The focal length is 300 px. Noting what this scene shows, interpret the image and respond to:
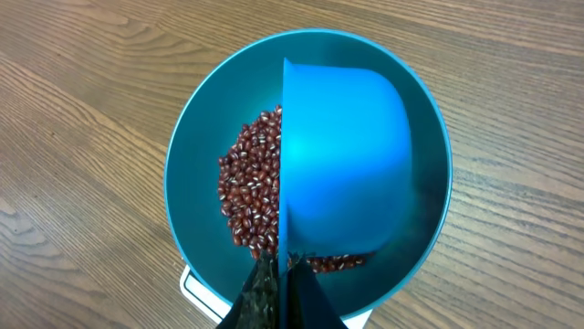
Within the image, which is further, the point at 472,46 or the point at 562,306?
the point at 472,46

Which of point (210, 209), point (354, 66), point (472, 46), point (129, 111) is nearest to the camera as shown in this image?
point (354, 66)

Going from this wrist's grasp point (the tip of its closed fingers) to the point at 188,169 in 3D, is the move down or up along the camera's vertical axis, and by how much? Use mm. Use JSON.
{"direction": "up", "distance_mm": 30}

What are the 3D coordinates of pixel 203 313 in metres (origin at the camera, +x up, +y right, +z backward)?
(-0.138, -0.079, -0.272)

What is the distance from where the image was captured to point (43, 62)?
413 millimetres

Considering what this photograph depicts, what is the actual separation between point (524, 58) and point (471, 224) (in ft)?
0.461

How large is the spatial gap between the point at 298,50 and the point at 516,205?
0.636ft

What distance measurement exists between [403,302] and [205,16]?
0.352 m

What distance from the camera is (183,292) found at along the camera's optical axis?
266mm

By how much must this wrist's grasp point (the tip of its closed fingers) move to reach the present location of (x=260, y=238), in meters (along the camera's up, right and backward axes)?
(-0.018, -0.020, -0.114)

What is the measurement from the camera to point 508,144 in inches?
8.91

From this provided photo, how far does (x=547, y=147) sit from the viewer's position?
0.717 ft

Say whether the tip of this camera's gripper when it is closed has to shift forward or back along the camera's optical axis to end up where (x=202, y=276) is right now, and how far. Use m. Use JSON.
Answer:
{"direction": "forward", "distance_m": 0.075}

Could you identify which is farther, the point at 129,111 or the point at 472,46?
the point at 129,111

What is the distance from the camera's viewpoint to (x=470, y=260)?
21.9 centimetres

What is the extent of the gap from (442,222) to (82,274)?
0.363 meters

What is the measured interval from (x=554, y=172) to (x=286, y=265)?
23.6 centimetres

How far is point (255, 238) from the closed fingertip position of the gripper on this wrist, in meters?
0.120

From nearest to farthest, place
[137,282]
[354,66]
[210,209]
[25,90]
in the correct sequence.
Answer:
[354,66] < [210,209] < [137,282] < [25,90]

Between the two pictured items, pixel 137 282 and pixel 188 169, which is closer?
pixel 188 169

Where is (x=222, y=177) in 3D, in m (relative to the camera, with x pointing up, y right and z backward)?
(-0.011, -0.051, -0.225)

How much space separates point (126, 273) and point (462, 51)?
38.4 centimetres

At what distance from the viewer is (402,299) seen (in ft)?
0.744

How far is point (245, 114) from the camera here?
233mm

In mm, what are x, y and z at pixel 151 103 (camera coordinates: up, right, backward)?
(68, -159, -340)

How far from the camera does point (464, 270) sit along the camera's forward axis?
21.9 cm

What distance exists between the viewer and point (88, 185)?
0.344 metres
